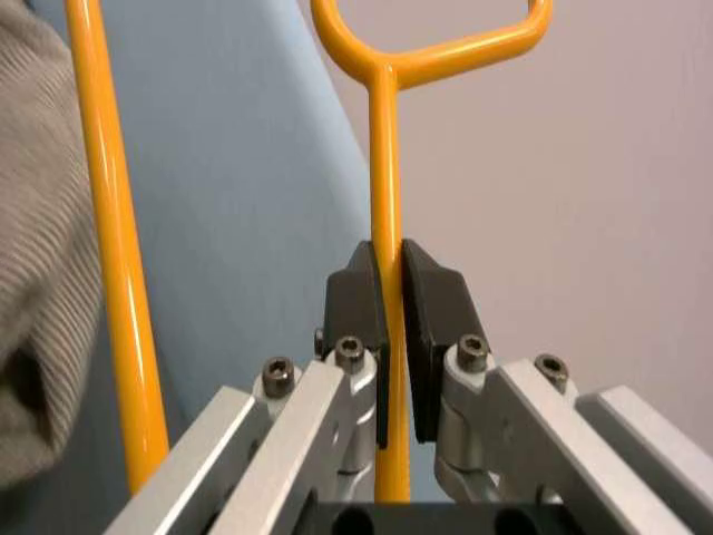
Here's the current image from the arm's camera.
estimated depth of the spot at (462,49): 6.2 inches
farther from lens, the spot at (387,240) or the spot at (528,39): the spot at (528,39)
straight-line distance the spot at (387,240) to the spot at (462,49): 3.1 inches
